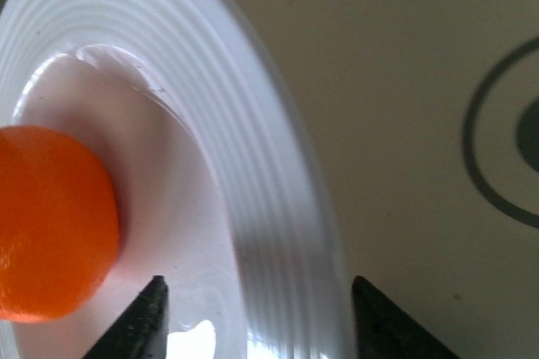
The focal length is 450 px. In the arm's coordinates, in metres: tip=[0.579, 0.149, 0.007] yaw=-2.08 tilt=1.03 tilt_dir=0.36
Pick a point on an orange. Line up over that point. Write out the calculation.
Orange: at (27, 243)
Where the gripper would land: (255, 289)
Gap right in the image ≈ -0.072 m
Gap up in the image ≈ 0.007 m
Image right, in the arm's axes = (cos(yaw), sin(yaw)) = (cos(-2.08), sin(-2.08)) = (-0.487, -0.873)
Image up, in the arm's axes = (-sin(yaw), cos(yaw)) = (0.873, -0.487)
Move = gap right × image right + gap up × image up = -0.072 × (-0.487, -0.873) + 0.007 × (0.873, -0.487) = (0.041, 0.059) m
New position = tip + move = (0.579, 0.149) + (0.041, 0.059) = (0.620, 0.208) m
Distance to move = √(0.041² + 0.059²) = 0.072 m
Lined up already (within 0.02 m)? 0.072 ≥ 0.02, so no
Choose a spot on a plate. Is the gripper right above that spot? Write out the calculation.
Plate: at (122, 50)
Where the gripper would land: (255, 289)
Gap right in the image ≈ -0.041 m
Gap up in the image ≈ 0.063 m
Image right, in the arm's axes = (cos(yaw), sin(yaw)) = (cos(-2.08), sin(-2.08)) = (-0.487, -0.873)
Image up, in the arm's axes = (-sin(yaw), cos(yaw)) = (0.873, -0.487)
Move = gap right × image right + gap up × image up = -0.041 × (-0.487, -0.873) + 0.063 × (0.873, -0.487) = (0.075, 0.005) m
New position = tip + move = (0.579, 0.149) + (0.075, 0.005) = (0.654, 0.154) m
Distance to move = √(0.075² + 0.005²) = 0.075 m
Lined up (within 0.02 m)? 0.075 ≥ 0.02, so no
